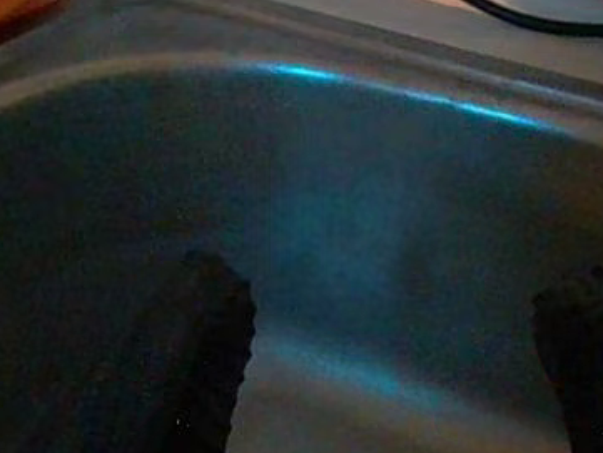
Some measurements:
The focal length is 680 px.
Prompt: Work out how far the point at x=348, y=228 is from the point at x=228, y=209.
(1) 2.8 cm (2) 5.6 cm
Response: 2

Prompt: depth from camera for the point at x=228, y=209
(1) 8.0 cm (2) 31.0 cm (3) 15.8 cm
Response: 2

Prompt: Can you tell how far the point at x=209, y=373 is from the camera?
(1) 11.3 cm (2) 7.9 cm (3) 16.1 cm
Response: 2

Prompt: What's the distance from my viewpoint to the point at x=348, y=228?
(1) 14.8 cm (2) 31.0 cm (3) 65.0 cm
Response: 2

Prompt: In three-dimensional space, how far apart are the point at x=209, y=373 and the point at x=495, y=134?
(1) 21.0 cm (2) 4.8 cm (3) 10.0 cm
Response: 1

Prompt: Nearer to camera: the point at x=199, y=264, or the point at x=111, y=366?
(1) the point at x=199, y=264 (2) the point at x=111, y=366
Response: 2

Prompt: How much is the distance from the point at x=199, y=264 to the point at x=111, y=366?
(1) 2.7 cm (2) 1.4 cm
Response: 1

